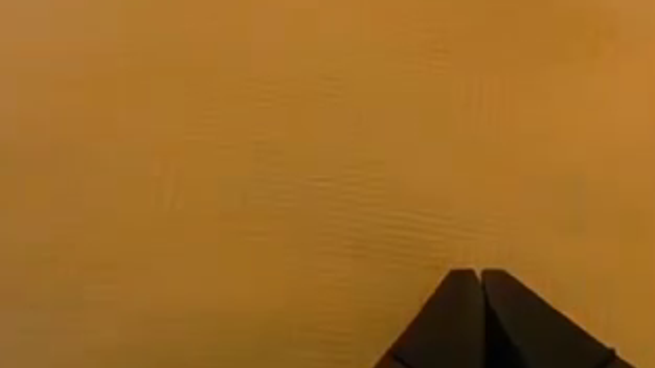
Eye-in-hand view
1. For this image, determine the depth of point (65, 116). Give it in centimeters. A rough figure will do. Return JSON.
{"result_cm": 11}
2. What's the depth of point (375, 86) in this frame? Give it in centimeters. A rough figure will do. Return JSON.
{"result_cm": 12}
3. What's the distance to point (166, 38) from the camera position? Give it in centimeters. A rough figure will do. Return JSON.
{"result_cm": 11}
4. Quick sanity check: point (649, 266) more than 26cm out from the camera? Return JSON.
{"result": false}
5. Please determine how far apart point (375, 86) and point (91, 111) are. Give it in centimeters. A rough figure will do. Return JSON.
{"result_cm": 4}
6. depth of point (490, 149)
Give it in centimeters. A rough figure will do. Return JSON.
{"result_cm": 12}
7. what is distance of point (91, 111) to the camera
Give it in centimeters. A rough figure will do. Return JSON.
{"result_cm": 11}
